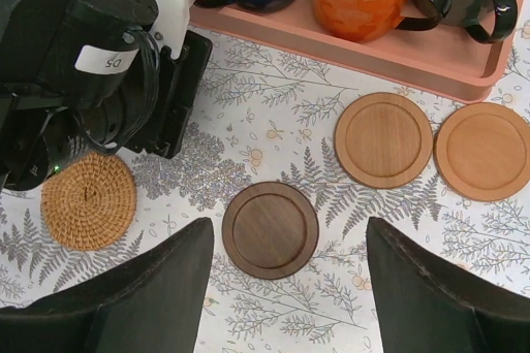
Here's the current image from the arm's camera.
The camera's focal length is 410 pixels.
Where would you grab the tan coaster at pixel (89, 200), its left or right side, to pull it in toward the middle of the image?
a: left b: right
b
Swinging the camera left or right would put the tan coaster at pixel (89, 200) farther from the centre of view. Which is it?
a: right b: left
a
